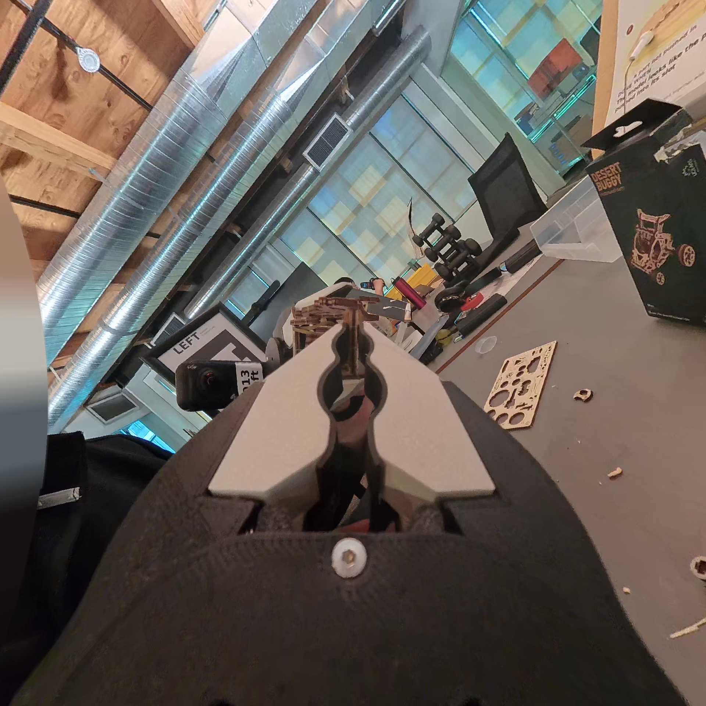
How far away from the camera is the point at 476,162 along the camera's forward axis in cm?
471.2

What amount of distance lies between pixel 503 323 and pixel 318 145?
450.0 cm

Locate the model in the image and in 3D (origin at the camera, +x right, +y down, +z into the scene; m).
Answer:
(324, 309), at (-0.015, -0.024, 0.160)

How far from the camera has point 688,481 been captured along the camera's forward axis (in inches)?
8.05

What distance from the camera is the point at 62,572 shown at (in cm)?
20.8

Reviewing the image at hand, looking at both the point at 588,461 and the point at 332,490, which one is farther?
the point at 332,490

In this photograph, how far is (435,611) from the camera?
0.044 m

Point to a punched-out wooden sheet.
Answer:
(519, 385)

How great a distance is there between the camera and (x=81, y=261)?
250.1 cm

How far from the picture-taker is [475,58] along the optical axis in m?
4.136

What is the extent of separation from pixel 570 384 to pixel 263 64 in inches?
129.24

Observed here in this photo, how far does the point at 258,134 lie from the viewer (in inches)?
114.25

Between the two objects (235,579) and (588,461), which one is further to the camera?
(588,461)

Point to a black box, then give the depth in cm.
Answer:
(665, 236), 25.7 cm

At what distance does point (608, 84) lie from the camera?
315 millimetres

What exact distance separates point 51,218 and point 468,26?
5561 millimetres

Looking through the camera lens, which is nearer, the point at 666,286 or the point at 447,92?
the point at 666,286

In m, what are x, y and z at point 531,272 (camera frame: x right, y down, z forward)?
(0.445, -0.201, 0.737)

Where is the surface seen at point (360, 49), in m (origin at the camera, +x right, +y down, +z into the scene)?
(0.095, -3.640, 3.552)

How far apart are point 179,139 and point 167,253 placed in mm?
1227

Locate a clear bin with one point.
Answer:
(573,229)
